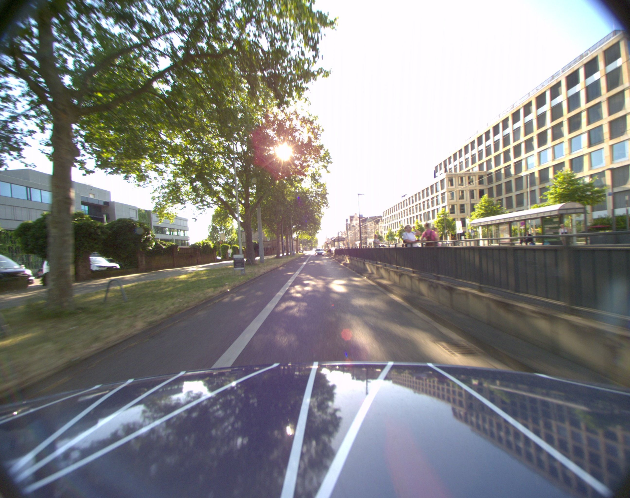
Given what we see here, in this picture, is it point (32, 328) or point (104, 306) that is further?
point (104, 306)

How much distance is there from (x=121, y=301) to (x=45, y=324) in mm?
2678

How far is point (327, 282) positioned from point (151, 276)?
13.8 m

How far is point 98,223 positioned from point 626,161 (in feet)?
212

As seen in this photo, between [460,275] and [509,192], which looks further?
[509,192]

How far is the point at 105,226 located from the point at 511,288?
24.2 metres

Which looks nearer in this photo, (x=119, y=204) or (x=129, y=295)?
(x=129, y=295)

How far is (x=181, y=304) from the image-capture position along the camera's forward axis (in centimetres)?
665

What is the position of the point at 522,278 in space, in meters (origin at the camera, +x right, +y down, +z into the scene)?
(2.86, 0.37, 3.06)

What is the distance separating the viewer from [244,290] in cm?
931

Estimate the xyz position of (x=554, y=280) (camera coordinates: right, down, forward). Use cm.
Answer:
(287, 35, 267)

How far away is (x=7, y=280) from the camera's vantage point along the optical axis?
36.9 ft

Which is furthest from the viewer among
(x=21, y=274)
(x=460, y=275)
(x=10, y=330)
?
(x=21, y=274)

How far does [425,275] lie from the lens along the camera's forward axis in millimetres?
5879

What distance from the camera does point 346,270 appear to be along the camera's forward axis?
16136 millimetres

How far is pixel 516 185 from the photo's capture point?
5116 centimetres

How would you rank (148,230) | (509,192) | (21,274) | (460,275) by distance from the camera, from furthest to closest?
(509,192), (148,230), (21,274), (460,275)

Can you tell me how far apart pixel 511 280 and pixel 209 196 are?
9593 mm

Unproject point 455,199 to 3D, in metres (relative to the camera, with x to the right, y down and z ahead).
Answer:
(37.76, -14.09, 59.79)

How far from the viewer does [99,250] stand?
15.7 meters

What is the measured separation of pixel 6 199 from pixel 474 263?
6219 centimetres

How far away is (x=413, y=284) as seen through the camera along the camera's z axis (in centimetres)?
643

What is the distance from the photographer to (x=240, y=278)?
39.7 ft
